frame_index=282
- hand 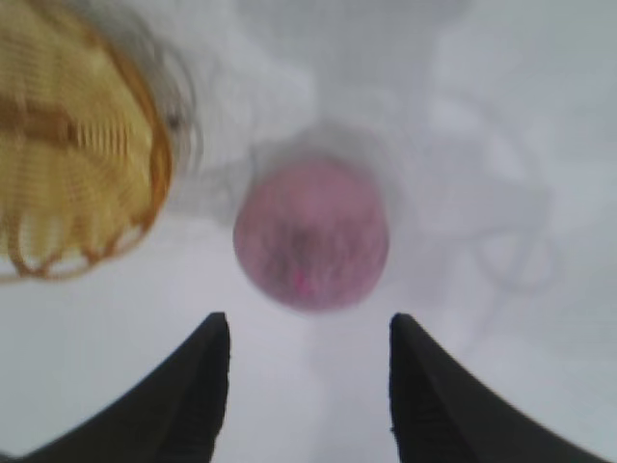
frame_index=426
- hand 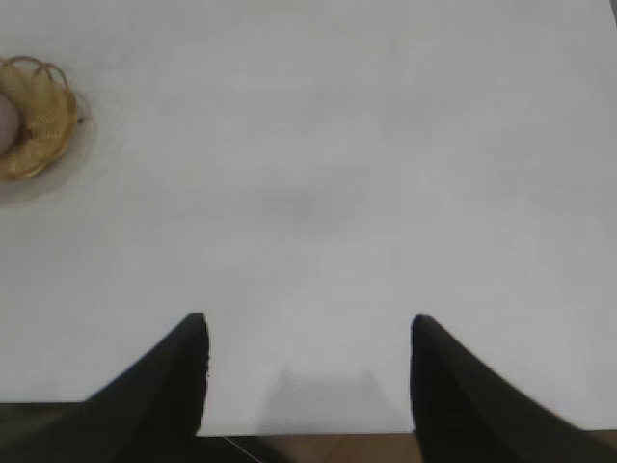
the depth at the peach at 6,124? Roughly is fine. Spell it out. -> Thirty-nine centimetres.
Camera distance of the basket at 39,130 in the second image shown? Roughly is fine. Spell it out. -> Forty-one centimetres.
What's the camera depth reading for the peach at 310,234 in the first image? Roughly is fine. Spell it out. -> Nineteen centimetres.
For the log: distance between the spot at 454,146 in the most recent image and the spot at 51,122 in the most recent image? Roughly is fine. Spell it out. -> Thirty-three centimetres.
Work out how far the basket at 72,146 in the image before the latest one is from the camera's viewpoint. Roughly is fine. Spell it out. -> Twenty-one centimetres.
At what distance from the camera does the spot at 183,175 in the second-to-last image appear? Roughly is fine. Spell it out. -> Twenty-two centimetres.
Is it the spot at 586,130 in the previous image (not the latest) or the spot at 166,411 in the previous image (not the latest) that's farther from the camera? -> The spot at 586,130 in the previous image (not the latest).
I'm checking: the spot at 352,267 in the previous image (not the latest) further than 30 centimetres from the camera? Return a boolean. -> False
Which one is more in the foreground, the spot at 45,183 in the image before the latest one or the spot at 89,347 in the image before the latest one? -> The spot at 45,183 in the image before the latest one.
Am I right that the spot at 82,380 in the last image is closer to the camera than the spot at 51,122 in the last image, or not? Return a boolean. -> True
